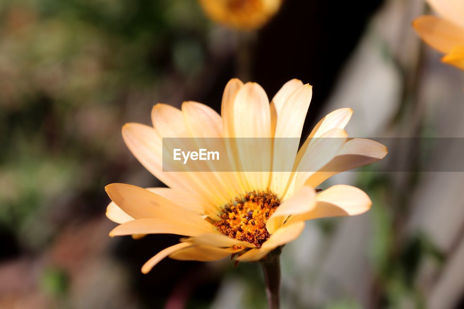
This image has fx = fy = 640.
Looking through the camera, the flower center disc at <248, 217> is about 5.5 inches away.
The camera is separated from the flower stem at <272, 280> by 4.8 inches.
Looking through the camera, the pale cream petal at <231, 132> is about 5.3 inches away.
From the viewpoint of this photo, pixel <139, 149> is 5.2 inches away.
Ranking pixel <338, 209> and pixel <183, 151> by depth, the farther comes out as pixel <183, 151>.
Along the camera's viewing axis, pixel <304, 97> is 4.8 inches out.
